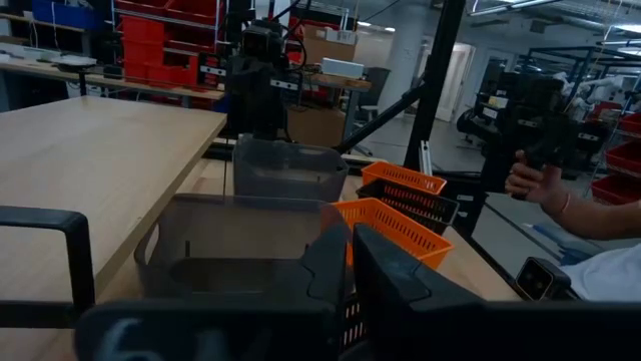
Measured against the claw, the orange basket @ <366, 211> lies right.
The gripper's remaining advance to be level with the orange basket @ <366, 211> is 38 cm.
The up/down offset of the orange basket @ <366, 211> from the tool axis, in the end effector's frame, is 16 cm down.
